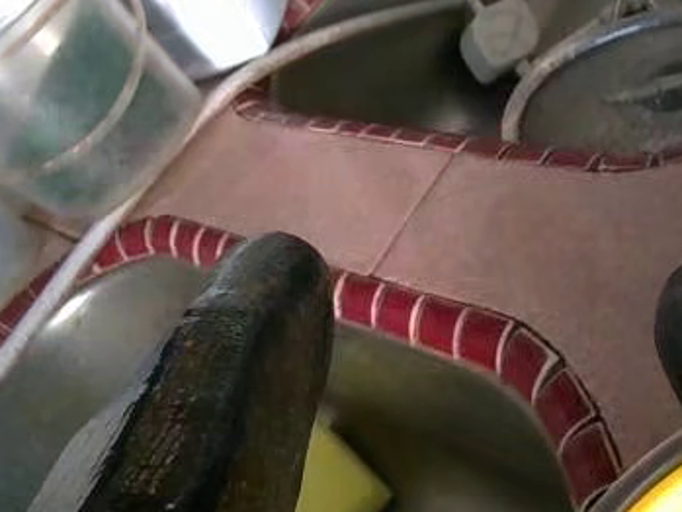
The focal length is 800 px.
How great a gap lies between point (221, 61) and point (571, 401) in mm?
305

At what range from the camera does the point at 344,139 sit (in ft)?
1.190

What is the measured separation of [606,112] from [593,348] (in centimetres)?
30.2

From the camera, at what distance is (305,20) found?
19.00 inches

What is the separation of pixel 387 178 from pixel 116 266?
158 millimetres

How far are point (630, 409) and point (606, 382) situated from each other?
0.037 ft

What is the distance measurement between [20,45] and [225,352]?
333 millimetres

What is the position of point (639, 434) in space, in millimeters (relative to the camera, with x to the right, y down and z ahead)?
(79, 47, 203)

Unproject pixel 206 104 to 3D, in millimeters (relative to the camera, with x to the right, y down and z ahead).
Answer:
(-72, -82, 430)

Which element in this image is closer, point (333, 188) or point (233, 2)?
point (333, 188)

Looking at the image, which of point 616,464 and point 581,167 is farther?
point 581,167

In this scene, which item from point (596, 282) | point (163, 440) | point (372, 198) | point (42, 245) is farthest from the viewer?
point (42, 245)

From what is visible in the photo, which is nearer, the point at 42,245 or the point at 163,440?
the point at 163,440

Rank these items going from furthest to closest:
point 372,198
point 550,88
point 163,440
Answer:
1. point 550,88
2. point 372,198
3. point 163,440

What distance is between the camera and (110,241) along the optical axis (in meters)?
0.414

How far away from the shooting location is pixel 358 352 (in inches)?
13.02

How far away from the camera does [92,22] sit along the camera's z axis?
1.263ft

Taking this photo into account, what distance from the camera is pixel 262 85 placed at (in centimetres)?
45.1

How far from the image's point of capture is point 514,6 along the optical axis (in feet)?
1.859

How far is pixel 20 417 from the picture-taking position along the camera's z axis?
0.413m

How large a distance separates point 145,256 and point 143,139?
0.190ft

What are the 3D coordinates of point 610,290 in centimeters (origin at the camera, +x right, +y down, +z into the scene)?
(8.2, 1.1, 23.5)

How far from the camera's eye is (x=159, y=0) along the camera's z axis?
428 mm
